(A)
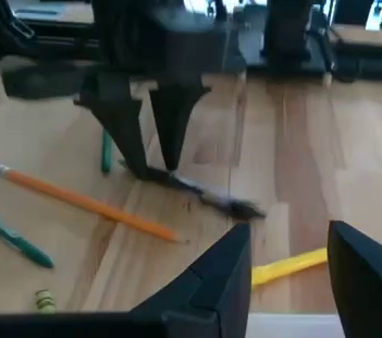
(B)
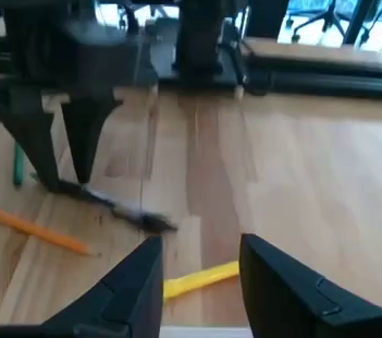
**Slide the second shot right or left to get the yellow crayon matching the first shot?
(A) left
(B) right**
(B)

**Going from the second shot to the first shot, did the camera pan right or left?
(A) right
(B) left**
(B)

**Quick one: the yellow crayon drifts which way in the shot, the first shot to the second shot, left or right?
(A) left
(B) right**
(A)

